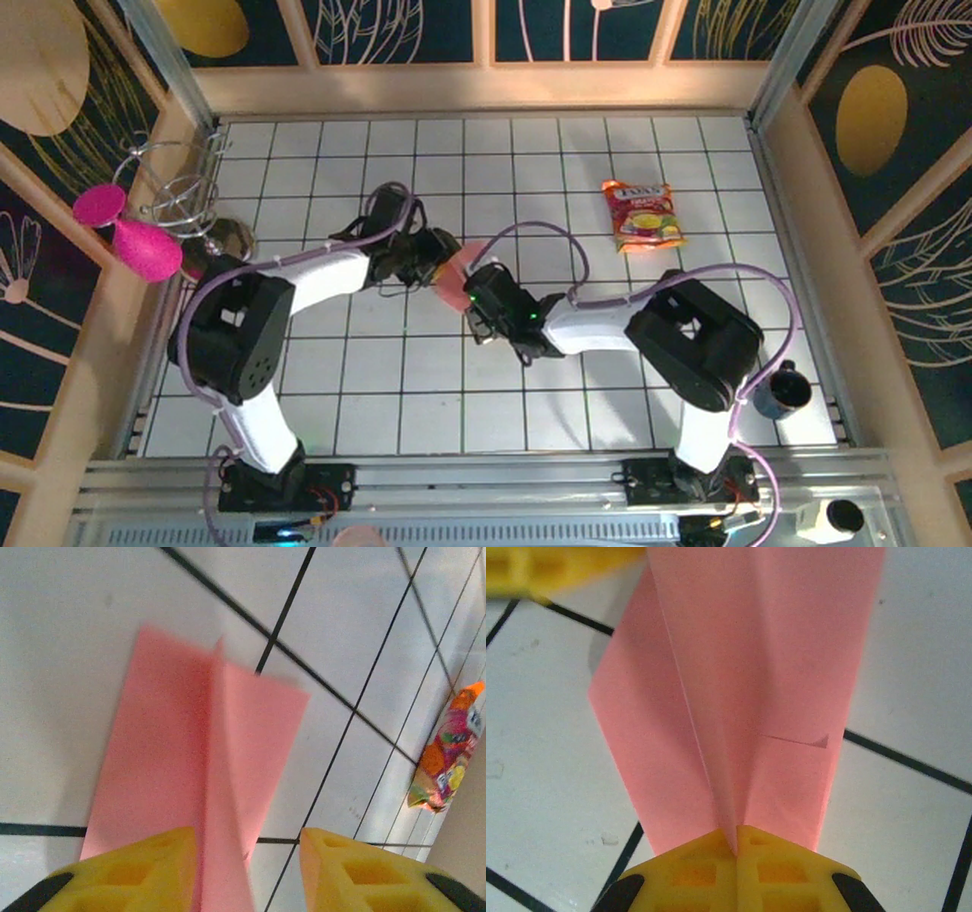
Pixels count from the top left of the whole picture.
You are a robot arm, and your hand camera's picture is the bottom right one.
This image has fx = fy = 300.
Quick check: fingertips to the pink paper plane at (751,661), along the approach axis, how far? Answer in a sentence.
The gripper's remaining advance to be level with the pink paper plane at (751,661) is 5 cm.
